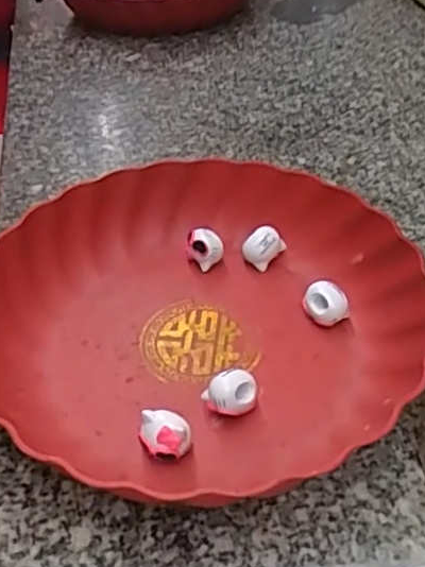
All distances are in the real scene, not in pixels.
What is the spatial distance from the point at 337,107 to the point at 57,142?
0.822 ft

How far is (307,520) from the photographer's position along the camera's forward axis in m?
0.308

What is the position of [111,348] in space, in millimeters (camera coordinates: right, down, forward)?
(-59, 38, 388)

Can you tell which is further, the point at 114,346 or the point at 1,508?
the point at 114,346

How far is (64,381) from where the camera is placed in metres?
0.368

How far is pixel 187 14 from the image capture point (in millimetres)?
717

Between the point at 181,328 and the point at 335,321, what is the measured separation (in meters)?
0.090

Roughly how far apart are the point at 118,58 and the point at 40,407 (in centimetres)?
46.0

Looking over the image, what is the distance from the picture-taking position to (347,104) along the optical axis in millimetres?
608

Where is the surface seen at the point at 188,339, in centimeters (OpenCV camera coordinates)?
(-1.4, 3.3, 39.3)

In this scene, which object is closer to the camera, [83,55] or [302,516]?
[302,516]

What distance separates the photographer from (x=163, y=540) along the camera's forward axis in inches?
11.86

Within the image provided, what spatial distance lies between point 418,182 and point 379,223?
0.133 metres

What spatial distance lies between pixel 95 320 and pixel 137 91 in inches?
12.21

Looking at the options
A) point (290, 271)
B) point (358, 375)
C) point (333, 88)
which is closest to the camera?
point (358, 375)

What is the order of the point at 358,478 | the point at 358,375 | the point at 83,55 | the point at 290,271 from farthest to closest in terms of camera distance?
the point at 83,55 → the point at 290,271 → the point at 358,375 → the point at 358,478

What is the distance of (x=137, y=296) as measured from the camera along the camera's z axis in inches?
16.88

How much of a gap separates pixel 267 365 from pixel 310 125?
280mm

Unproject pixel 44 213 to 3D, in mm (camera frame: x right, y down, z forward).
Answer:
(-106, -44, 419)

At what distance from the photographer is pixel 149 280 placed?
0.443m

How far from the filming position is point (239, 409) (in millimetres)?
340

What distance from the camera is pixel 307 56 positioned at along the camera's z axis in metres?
0.692

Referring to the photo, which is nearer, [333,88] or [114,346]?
[114,346]
